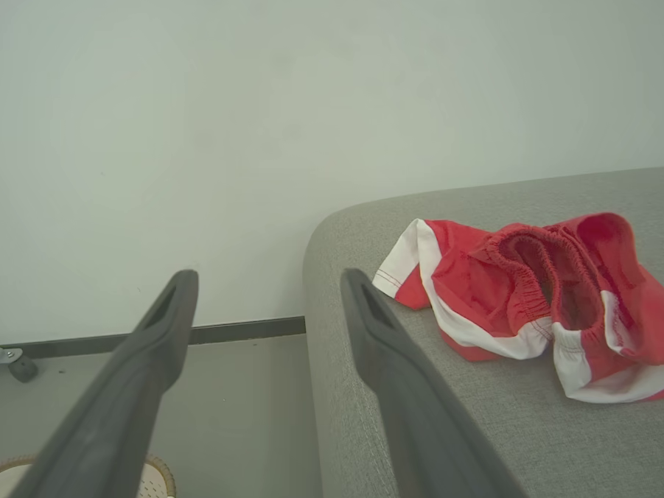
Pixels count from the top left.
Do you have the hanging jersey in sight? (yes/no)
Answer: no
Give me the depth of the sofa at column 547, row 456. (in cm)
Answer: approx. 22.9 centimeters
